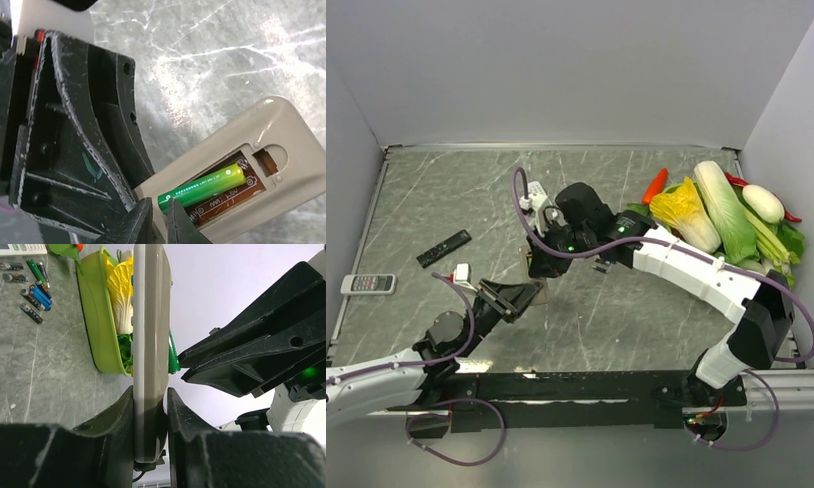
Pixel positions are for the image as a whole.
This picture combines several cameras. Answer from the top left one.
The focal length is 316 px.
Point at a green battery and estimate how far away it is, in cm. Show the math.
Pixel: (199, 186)
Opposite edges: (197, 179), (205, 199)
Span in pixels = √((205 − 197)² + (199 − 179)²) = 22 px
Real span ≈ 1.0 cm
Distance from the camera = focal length × real span ÷ span in pixels = 316 × 1.0 ÷ 22 = 14.4 cm
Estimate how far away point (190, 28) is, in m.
0.366
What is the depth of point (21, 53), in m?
0.161
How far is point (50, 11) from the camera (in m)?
0.173
